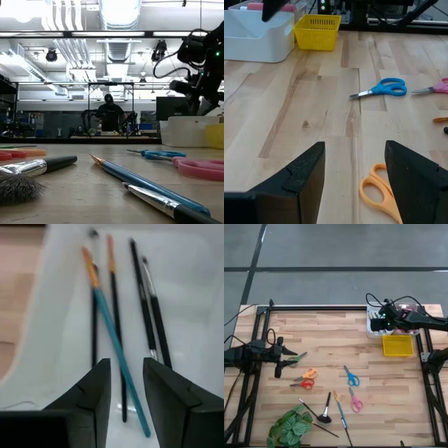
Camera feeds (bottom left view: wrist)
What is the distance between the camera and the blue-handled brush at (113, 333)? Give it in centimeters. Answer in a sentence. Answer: The camera sees the blue-handled brush at (113, 333) at a depth of 18.3 centimeters.
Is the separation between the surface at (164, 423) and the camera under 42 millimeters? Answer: No.
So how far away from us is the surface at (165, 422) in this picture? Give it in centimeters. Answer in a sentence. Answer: The camera is separated from the surface at (165, 422) by 7.6 centimeters.
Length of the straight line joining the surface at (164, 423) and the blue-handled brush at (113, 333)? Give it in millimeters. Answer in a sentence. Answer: The blue-handled brush at (113, 333) lies at a distance from the surface at (164, 423) of about 113 millimeters.
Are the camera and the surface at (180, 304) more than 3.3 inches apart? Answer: Yes.
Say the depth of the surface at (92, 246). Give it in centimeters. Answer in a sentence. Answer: Measured from the camera, the surface at (92, 246) is 20.1 centimeters away.
